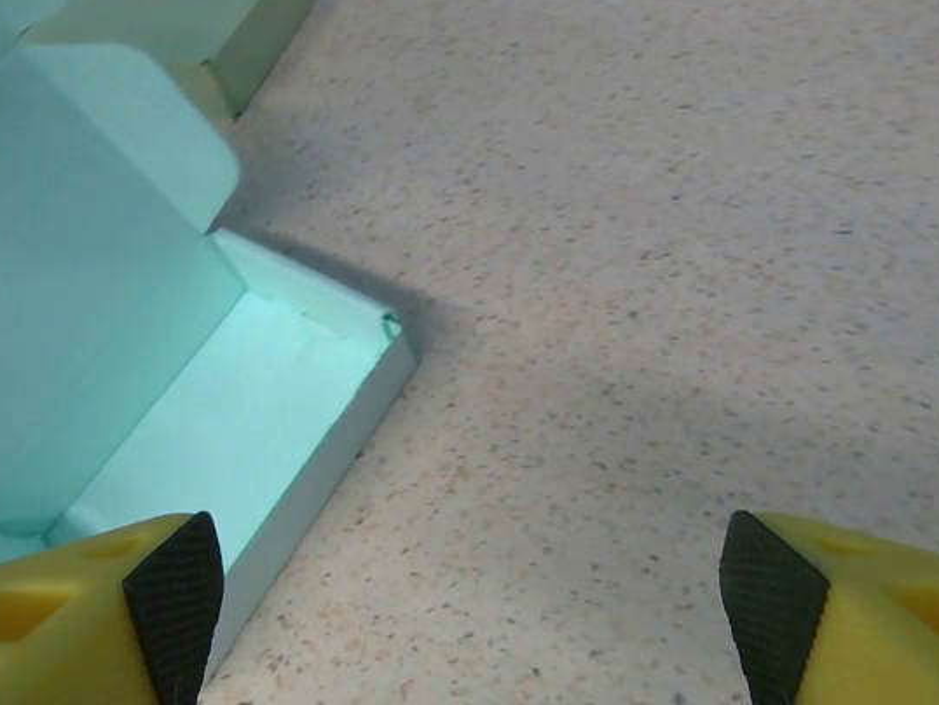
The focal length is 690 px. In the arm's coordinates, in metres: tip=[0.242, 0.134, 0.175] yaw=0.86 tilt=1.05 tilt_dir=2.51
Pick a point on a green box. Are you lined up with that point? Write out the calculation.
Green box: at (212, 14)
Spot straight below the gripper: (545, 663)
Gap right in the image ≈ -0.165 m
Gap up in the image ≈ 0.333 m
Image right, in the arm's axes = (cos(yaw), sin(yaw)) = (cos(0.86), sin(0.86)) = (0.652, 0.758)
Image up, in the arm's axes = (-sin(yaw), cos(yaw)) = (-0.758, 0.652)
Move = gap right × image right + gap up × image up = -0.165 × (0.652, 0.758) + 0.333 × (-0.758, 0.652) = (-0.360, 0.092) m
Goal = tip + move = (0.242, 0.134) + (-0.360, 0.092) = (-0.118, 0.226) m
Length of the move = √((-0.360)² + 0.092²) = 0.372 m
Lined up (within 0.02 m)? 0.372 ≥ 0.02, so no
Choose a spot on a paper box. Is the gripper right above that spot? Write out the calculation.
Paper box: at (119, 365)
Spot straight below the gripper: (545, 663)
Gap right in the image ≈ -0.170 m
Gap up in the image ≈ 0.113 m
Image right, in the arm's axes = (cos(yaw), sin(yaw)) = (cos(0.86), sin(0.86)) = (0.652, 0.758)
Image up, in the arm's axes = (-sin(yaw), cos(yaw)) = (-0.758, 0.652)
Move = gap right × image right + gap up × image up = -0.170 × (0.652, 0.758) + 0.113 × (-0.758, 0.652) = (-0.196, -0.055) m
Goal = tip + move = (0.242, 0.134) + (-0.196, -0.055) = (0.046, 0.079) m
Length of the move = √((-0.196)² + (-0.055)²) = 0.204 m
Lined up (within 0.02 m)? 0.204 ≥ 0.02, so no
